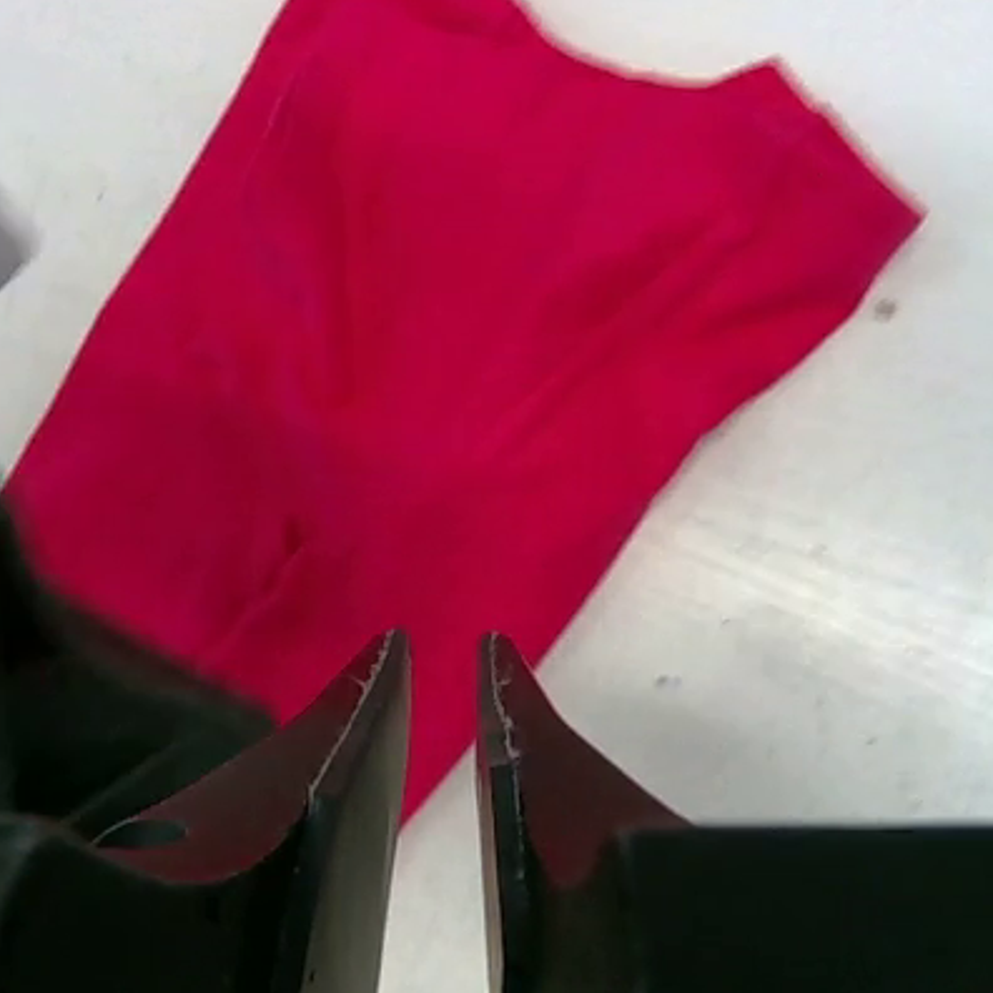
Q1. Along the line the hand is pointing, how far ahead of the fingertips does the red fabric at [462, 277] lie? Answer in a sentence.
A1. Moving straight along its axis, the tool tip reaches the level of the red fabric after 21.2 cm.

